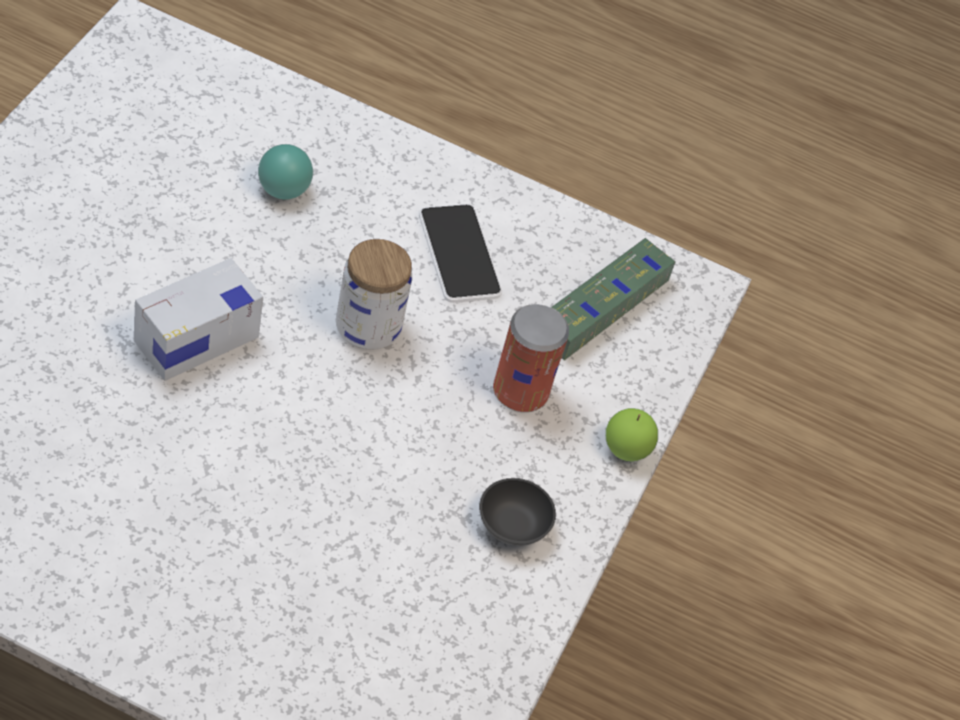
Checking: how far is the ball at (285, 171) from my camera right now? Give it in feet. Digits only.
7.4
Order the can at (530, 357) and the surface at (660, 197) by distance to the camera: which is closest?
can at (530, 357)
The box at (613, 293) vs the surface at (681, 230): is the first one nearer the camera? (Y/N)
Y
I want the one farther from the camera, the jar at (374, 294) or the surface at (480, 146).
surface at (480, 146)
